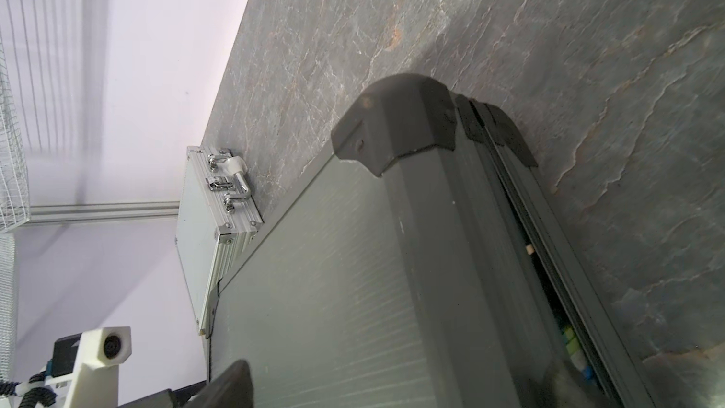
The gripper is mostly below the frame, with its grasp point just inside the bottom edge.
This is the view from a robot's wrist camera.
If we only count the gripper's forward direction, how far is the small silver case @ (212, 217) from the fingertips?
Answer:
31.2 centimetres from the fingertips.
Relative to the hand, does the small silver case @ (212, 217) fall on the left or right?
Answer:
Left.
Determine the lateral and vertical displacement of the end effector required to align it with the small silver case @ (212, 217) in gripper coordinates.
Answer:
It's 25.0 centimetres left and 12.8 centimetres down in the gripper's frame.
